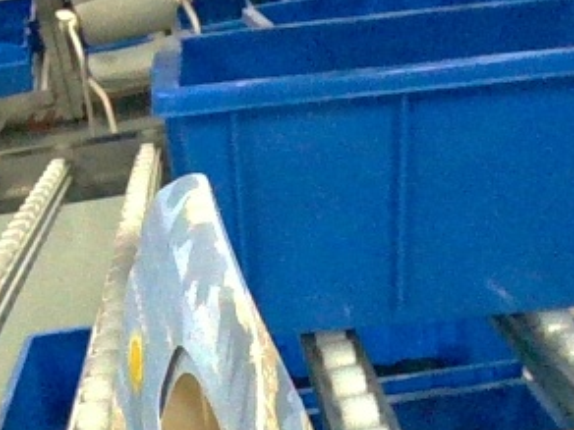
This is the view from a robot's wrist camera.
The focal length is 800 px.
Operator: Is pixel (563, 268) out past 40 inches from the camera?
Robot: no
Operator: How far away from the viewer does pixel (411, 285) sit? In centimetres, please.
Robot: 54.9 centimetres
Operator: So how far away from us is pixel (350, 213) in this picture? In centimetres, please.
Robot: 52.2 centimetres
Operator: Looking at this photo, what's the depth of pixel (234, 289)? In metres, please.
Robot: 0.123 metres
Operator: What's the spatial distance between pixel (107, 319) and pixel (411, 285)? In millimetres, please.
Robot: 252 millimetres
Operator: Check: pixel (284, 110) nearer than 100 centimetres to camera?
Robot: yes
